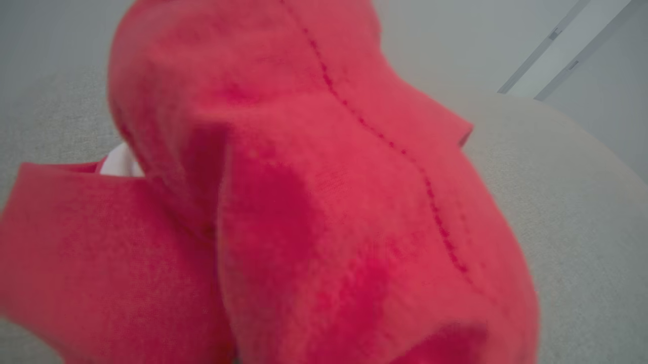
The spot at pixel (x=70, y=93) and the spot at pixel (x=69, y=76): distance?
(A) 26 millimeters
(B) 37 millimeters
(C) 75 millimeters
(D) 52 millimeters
(A) 26 millimeters
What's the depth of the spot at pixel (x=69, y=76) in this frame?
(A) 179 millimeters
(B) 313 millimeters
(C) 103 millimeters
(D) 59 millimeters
(A) 179 millimeters
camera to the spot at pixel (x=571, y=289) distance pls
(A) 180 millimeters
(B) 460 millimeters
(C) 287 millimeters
(A) 180 millimeters
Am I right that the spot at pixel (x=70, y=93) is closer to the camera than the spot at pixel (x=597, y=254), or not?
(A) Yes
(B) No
(A) Yes
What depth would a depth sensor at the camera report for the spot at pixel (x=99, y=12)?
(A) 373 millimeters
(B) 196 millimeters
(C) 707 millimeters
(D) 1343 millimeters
(A) 373 millimeters
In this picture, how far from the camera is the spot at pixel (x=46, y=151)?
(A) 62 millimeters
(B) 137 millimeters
(B) 137 millimeters
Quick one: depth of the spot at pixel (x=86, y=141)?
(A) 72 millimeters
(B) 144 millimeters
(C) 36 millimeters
(B) 144 millimeters
